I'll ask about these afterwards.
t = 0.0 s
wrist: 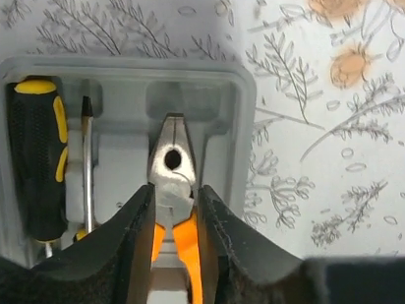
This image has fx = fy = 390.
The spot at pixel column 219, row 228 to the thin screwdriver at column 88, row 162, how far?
approximately 4.4 in
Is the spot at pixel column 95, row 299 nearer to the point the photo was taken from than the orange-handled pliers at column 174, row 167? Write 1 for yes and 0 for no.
1
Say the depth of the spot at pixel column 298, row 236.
approximately 9.4 in
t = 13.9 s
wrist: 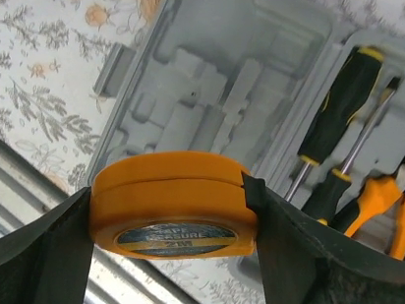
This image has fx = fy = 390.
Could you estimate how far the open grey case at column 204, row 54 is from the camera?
approximately 11.5 in
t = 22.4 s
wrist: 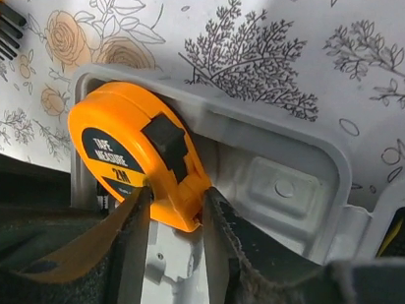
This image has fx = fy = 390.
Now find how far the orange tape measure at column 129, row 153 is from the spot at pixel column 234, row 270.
approximately 2.9 in
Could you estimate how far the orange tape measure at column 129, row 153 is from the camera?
approximately 5.4 in
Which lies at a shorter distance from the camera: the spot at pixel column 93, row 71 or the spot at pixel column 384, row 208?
the spot at pixel column 384, row 208
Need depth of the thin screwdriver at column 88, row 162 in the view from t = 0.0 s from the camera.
approximately 7.5 in
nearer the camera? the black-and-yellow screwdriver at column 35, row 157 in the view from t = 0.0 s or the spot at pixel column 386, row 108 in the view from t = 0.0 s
the black-and-yellow screwdriver at column 35, row 157 in the view from t = 0.0 s
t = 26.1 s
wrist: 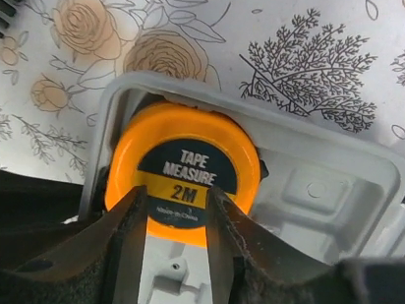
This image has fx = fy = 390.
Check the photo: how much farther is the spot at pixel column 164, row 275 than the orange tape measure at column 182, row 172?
approximately 2.0 in
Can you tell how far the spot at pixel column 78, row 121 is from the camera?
approximately 7.2 in
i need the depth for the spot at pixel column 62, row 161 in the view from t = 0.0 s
approximately 7.4 in
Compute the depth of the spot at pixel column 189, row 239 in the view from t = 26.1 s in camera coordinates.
approximately 6.3 in
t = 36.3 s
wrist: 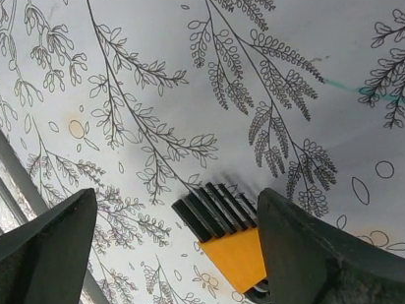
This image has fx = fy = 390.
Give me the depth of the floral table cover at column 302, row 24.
approximately 4.8 in
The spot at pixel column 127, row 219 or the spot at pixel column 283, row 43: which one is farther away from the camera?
the spot at pixel column 127, row 219
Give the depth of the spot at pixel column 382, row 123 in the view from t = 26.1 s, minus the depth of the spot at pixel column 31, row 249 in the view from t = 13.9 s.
3.1 in
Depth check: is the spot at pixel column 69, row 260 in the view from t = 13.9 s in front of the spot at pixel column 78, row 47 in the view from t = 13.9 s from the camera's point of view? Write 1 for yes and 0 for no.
1
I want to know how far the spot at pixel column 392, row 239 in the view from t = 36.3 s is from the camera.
approximately 5.6 in
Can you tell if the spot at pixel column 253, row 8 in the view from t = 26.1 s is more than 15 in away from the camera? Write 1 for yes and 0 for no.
0
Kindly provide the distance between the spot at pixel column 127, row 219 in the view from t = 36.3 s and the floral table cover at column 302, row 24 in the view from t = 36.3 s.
approximately 4.7 in
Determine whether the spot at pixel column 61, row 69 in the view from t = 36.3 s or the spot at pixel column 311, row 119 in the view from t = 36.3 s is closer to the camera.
the spot at pixel column 311, row 119 in the view from t = 36.3 s
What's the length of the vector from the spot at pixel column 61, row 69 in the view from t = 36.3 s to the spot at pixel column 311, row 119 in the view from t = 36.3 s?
approximately 4.2 in
